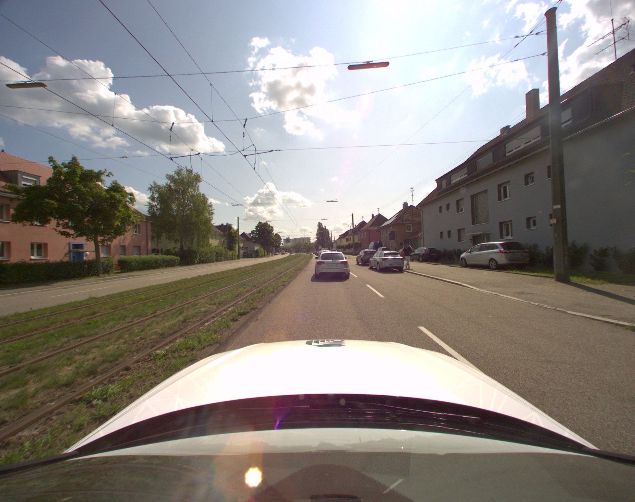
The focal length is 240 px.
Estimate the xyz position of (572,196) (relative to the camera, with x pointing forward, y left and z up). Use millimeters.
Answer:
(12505, -13177, 2756)

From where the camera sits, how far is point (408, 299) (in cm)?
723

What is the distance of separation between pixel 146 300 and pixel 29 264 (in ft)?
55.6

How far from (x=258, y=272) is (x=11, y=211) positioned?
20.4 meters

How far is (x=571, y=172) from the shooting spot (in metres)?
12.5

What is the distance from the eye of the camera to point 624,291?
23.5ft

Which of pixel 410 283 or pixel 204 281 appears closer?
pixel 410 283

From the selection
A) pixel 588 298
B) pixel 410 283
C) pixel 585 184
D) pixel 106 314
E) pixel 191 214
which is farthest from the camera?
pixel 191 214

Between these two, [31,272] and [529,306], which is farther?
[31,272]

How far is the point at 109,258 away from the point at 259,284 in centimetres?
2079

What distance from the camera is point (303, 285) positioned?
34.4ft

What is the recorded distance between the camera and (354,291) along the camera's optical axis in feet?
28.7

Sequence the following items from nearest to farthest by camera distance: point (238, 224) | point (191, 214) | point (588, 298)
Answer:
point (588, 298) → point (191, 214) → point (238, 224)

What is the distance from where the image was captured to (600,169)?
11.2 metres

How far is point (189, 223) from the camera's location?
4128 cm

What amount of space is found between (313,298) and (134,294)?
6.78m

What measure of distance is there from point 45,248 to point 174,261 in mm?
12400

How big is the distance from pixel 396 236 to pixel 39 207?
40.2 metres

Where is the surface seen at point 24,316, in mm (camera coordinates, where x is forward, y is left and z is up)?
(6044, 7574, -1667)

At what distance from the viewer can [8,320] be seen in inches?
225

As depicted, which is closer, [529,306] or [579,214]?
[529,306]

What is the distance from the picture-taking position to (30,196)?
17.2 metres

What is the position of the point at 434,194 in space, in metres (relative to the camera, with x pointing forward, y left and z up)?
(27.58, -13.07, 6.30)
